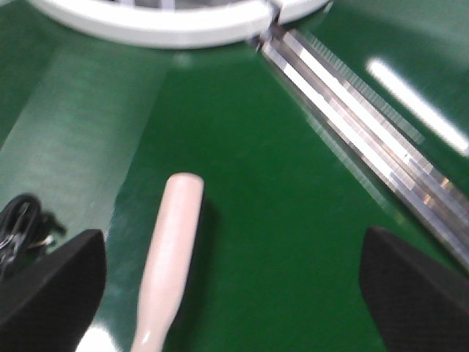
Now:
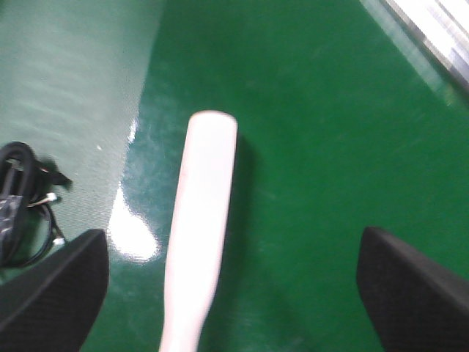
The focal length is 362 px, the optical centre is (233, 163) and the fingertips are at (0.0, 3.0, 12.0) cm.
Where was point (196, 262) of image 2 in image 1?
[165, 280]
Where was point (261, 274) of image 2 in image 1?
[218, 309]
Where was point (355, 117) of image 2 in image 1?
[294, 189]
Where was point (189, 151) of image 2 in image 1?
[167, 200]
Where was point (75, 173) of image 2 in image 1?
[70, 224]
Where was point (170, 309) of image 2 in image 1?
[142, 318]
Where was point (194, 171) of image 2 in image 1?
[168, 214]
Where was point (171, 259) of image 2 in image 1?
[146, 279]
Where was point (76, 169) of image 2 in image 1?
[71, 220]
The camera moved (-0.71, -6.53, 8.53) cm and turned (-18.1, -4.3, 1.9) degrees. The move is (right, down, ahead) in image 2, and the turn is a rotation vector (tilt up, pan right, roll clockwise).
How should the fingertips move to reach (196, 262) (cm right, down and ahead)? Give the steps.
Same point in image 1: (165, 280)
Lens distortion: small
Corrected for the turn = (165, 280) rotated by (18.1, 4.3, -1.9) degrees = (197, 163)
Parallax in y = 163 - 262 = -99 px
Pixels from centre = 163 - 163 = 0 px
Depth = (focal length · move down - pixels from centre · move ahead) / parallax = (362 · (-6.53) - 0 · 8.53) / (-99) = (-2363.86 - 0) / (-99) = -2363.86 / (-99) = 23.9 cm
Right of the camera = (x - centre x) · depth / focal length = (196 - 233) · 23.9 / 362 = -2.4 cm
Down from the camera = (y - centre y) · depth / focal length = (262 - 163) · 23.9 / 362 = 6.5 cm
From the fingertips = (right, down, depth) - fingertips = (-2.4, 6.5, 23.9) - (0.0, 3.0, 12.0) = (-2.4, 3.5, 11.9) cm
Would closing now pinch that exact spot? no
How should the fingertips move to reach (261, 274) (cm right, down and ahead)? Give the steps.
Same point in image 1: (218, 309)
Lens distortion: small
Corrected for the turn = (218, 309) rotated by (18.1, 4.3, -1.9) degrees = (248, 187)
Parallax in y = 187 - 274 = -87 px
Pixels from centre = 187 - 163 = 24 px
Depth = (focal length · move down - pixels from centre · move ahead) / parallax = (362 · (-6.53) - 24 · 8.53) / (-87) = (-2363.86 - 204.72) / (-87) = -2568.58 / (-87) = 29.5 cm
Right of the camera = (x - centre x) · depth / focal length = (261 - 233) · 29.5 / 362 = 2.3 cm
Down from the camera = (y - centre y) · depth / focal length = (274 - 163) · 29.5 / 362 = 9.0 cm
From the fingertips = (right, down, depth) - fingertips = (2.3, 9.0, 29.5) - (0.0, 3.0, 12.0) = (2.3, 6.0, 17.5) cm
Would closing now pinch that exact spot? no
